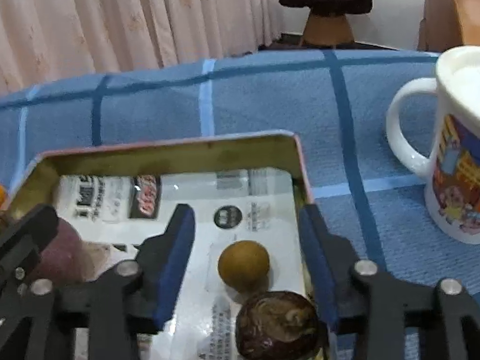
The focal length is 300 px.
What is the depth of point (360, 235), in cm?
16.9
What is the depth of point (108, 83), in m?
0.261
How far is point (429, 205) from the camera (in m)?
0.168
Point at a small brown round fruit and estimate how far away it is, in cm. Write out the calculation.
Pixel: (243, 264)
Edges: (217, 265), (270, 269)
Apparent size = √((270 - 217)² + (269 - 265)²) = 53 px
Physical size ≈ 2.7 cm
Depth = focal length × physical size / apparent size = 300 × 2.7 / 53 = 15.3 cm
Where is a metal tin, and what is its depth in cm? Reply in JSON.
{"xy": [165, 152], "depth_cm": 20.1}
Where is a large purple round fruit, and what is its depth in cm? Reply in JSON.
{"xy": [64, 250], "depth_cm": 14.2}
